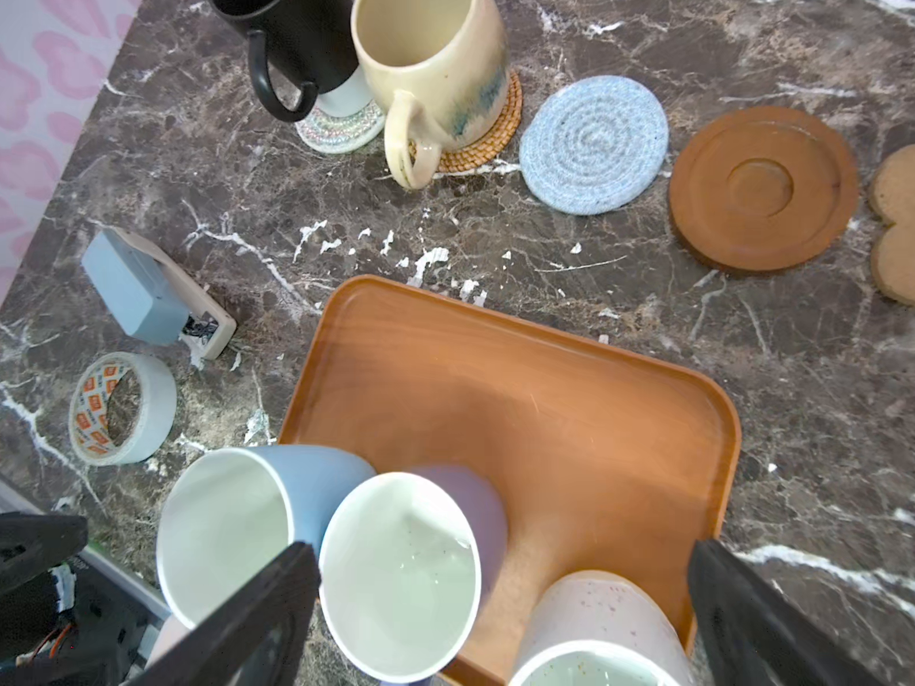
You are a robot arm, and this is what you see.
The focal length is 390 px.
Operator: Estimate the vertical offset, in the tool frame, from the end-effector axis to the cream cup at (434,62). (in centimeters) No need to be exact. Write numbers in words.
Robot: Up: twelve centimetres
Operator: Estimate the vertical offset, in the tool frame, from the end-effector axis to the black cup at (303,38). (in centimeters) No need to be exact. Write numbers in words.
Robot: Up: fourteen centimetres
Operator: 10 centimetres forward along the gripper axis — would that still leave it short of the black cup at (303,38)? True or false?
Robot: True
